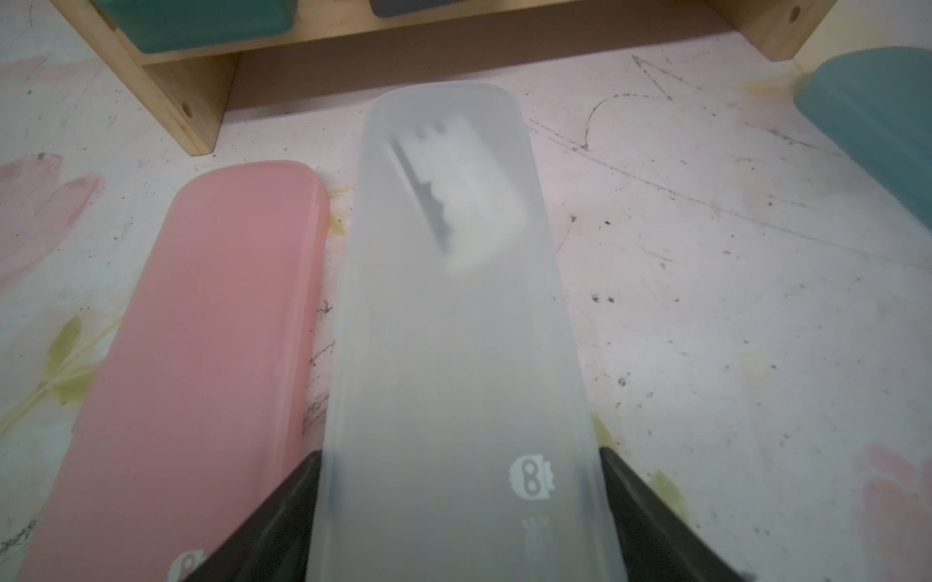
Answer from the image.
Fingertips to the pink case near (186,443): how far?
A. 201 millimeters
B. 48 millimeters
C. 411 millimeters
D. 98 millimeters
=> D. 98 millimeters
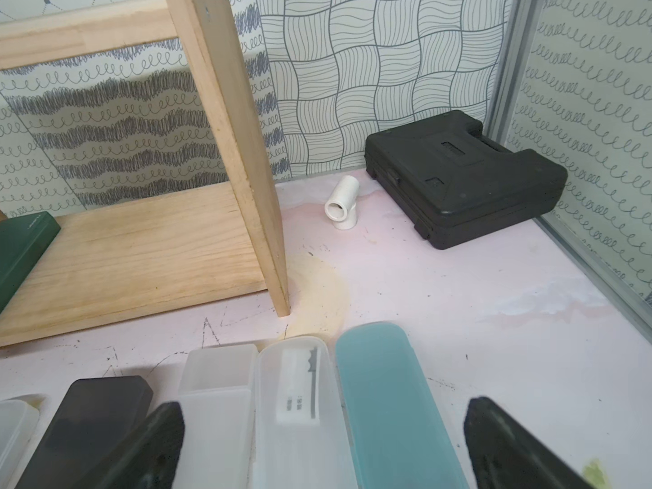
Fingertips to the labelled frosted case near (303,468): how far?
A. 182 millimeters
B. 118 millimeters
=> A. 182 millimeters
